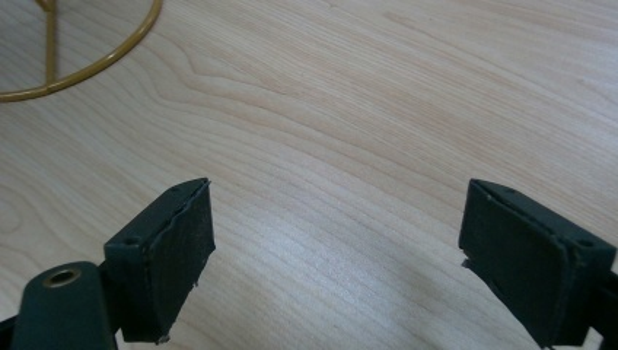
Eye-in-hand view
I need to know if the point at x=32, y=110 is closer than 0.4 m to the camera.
Yes

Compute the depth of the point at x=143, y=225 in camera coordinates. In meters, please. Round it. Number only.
0.07

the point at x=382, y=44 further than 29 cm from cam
No

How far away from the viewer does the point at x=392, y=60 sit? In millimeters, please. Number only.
187

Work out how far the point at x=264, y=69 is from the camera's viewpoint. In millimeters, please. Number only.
189

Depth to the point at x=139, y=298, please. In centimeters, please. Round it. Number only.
6

